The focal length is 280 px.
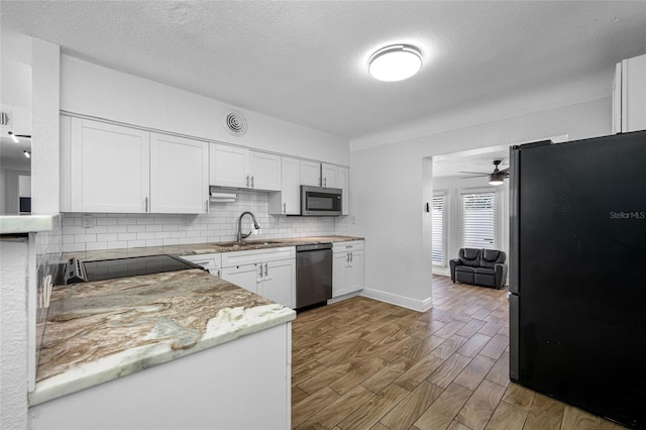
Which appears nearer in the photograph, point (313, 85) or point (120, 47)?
point (120, 47)

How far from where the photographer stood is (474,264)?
5.48 meters

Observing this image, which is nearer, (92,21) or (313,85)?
(92,21)

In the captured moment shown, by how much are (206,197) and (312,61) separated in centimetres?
172

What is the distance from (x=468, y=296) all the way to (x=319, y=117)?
3675 millimetres

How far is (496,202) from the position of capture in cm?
582

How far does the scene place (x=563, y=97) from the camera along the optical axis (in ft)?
8.45

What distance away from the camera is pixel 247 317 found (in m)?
0.90

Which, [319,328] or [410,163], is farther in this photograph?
[410,163]

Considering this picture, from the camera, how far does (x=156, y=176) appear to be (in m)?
2.62

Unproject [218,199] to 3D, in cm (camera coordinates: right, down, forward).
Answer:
(-118, -18, 314)

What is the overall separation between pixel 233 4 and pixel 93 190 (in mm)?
1842

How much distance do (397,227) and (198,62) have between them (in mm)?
3001

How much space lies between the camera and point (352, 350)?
2576 millimetres

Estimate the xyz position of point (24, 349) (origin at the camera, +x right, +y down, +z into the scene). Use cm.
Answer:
(-56, 25, 52)

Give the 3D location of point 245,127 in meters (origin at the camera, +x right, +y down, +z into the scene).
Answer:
(-0.89, -1.01, 3.21)

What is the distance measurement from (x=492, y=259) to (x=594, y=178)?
421cm

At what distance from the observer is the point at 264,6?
1.62 meters

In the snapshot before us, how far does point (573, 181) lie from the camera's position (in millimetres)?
1790

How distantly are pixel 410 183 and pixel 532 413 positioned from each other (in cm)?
263

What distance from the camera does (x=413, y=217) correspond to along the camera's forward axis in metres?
3.73

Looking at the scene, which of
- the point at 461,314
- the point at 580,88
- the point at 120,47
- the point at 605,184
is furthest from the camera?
the point at 461,314

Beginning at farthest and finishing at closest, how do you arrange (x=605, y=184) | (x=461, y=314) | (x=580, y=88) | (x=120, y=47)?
(x=461, y=314) → (x=580, y=88) → (x=120, y=47) → (x=605, y=184)
